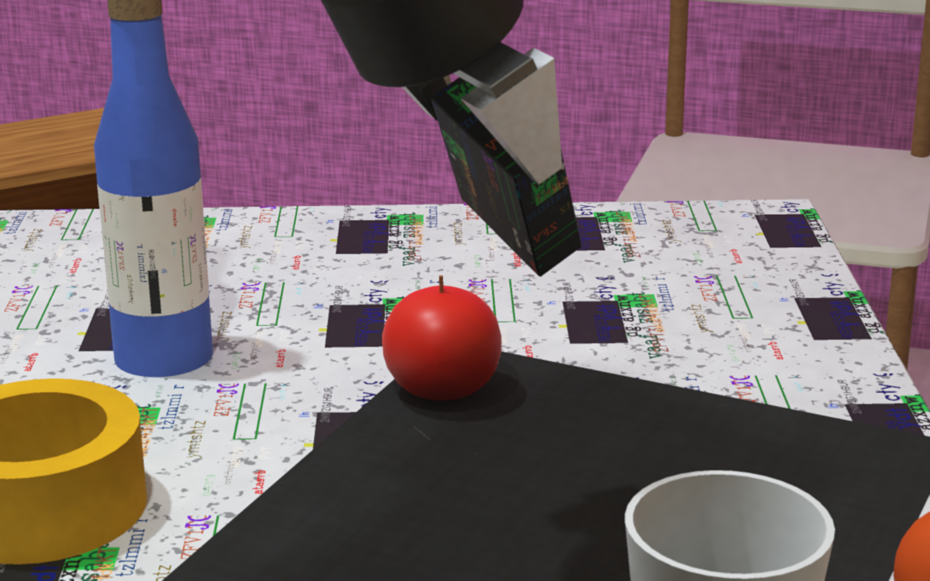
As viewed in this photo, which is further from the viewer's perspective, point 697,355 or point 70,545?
point 697,355

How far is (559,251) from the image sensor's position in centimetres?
84.6

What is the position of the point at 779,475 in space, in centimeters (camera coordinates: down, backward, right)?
(9.9, -94.9, 16.8)

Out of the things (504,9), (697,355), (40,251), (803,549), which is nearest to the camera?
(803,549)

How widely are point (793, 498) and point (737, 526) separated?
0.03 metres

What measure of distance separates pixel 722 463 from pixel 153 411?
0.33 metres

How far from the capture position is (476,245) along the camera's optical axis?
4.104 feet

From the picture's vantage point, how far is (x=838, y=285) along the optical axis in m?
1.18

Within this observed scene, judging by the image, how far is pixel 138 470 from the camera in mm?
907

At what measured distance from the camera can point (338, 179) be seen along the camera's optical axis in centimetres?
335.2

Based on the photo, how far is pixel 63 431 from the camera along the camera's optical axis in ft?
3.11

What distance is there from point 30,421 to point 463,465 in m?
0.23

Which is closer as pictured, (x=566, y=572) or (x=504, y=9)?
(x=504, y=9)

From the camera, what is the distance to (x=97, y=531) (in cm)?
88.4

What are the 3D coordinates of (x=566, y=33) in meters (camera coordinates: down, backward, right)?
(-0.451, -3.114, 0.177)

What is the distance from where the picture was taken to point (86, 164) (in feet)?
5.85

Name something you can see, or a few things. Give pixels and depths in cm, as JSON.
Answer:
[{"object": "box", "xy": [506, 187], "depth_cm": 80.2}]

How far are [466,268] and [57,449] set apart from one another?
355mm
